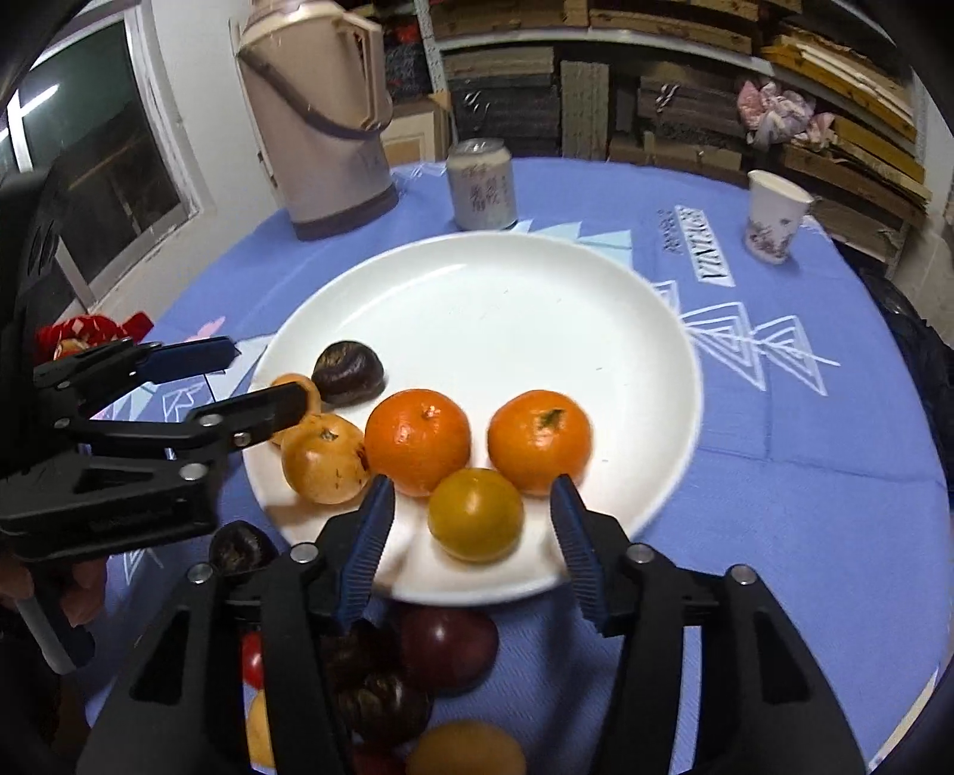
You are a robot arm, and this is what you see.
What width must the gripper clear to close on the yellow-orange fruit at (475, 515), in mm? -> Around 38 mm, I'd say.
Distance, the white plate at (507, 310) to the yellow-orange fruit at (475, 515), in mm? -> About 162 mm apart.
